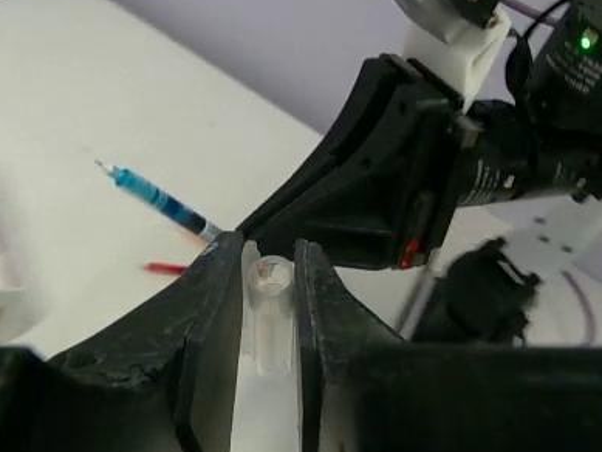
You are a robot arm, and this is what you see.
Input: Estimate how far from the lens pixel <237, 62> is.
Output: 93.2 cm.
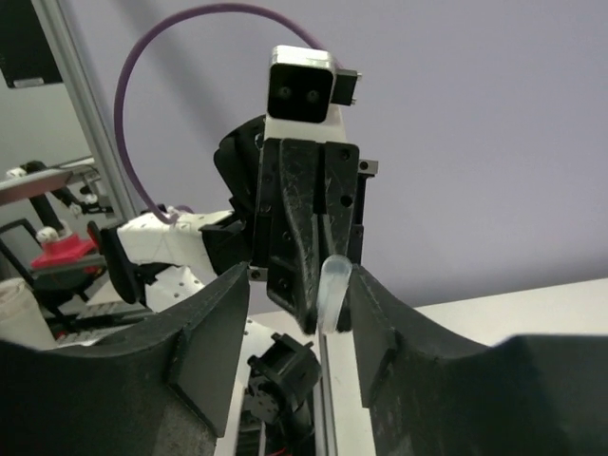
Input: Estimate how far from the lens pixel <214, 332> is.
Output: 9.9 cm.
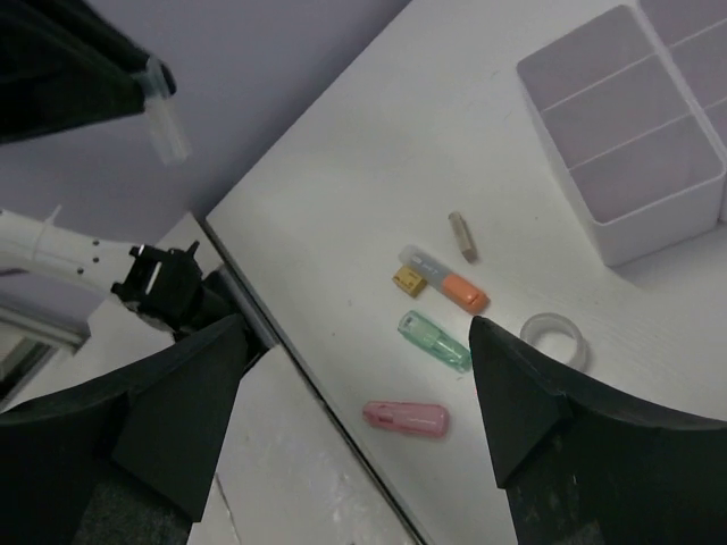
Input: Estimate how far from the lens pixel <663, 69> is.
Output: 32.8 cm.
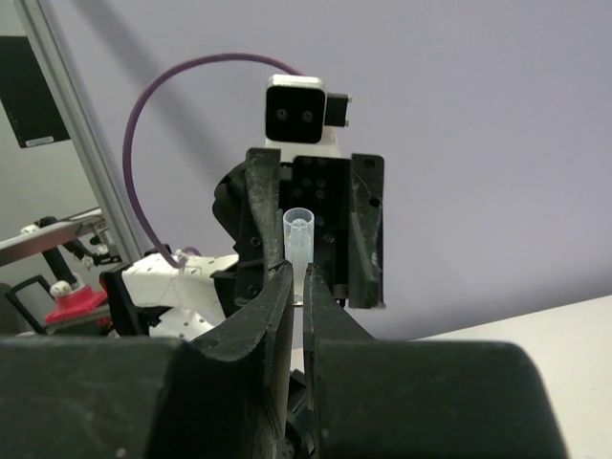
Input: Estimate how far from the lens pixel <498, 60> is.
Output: 60.7 cm.
